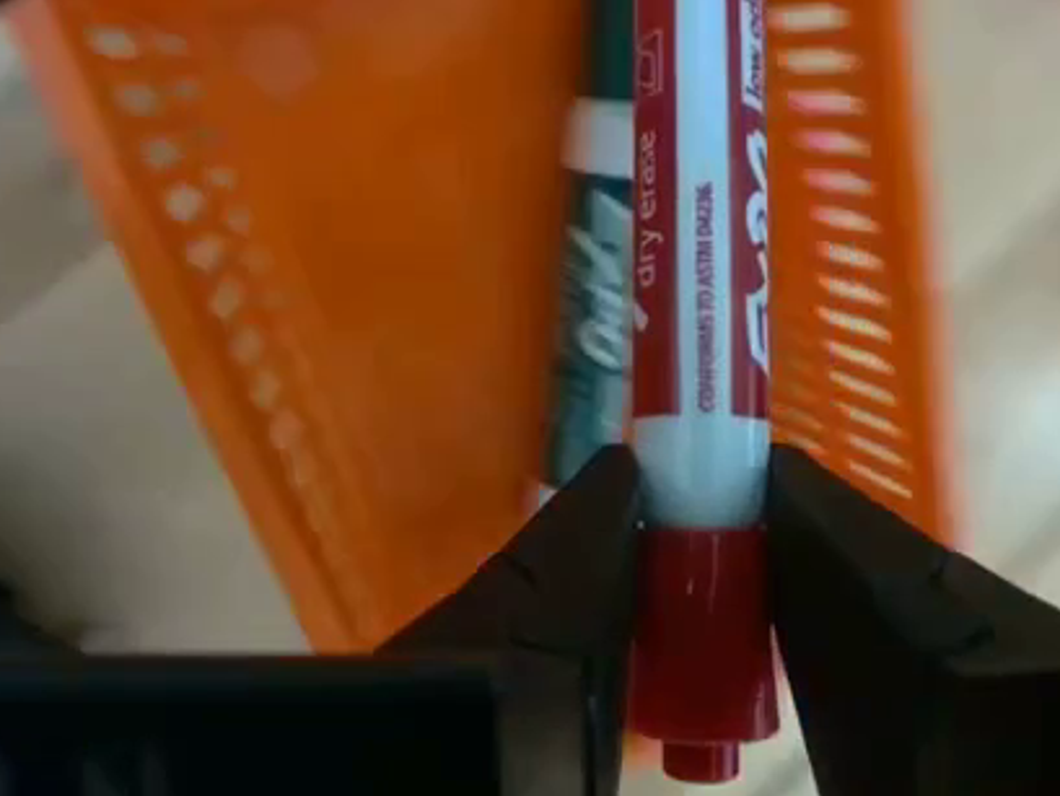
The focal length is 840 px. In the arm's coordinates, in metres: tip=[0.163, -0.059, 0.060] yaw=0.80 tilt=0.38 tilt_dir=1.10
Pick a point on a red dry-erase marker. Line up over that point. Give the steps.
Red dry-erase marker: at (701, 257)
Spot straight below the gripper: (562, 365)
Error right in the picture: about -0.004 m
Error up in the picture: about 0.032 m
Picture right, in the arm's axes = (cos(yaw), sin(yaw)) = (cos(0.80), sin(0.80)) = (0.697, 0.717)
Picture up, in the arm's axes = (-sin(yaw), cos(yaw)) = (-0.717, 0.697)
Move = error right * picture right + error up * picture up = -0.004 * (0.697, 0.717) + 0.032 * (-0.717, 0.697) = (-0.026, 0.019) m
New position = tip + move = (0.163, -0.059) + (-0.026, 0.019) = (0.137, -0.040) m
Distance to move = sqrt((-0.026)^2 + 0.019^2) = 0.032 m
Lined up before moving (within 0.02 m)? 0.032 >= 0.02, so no
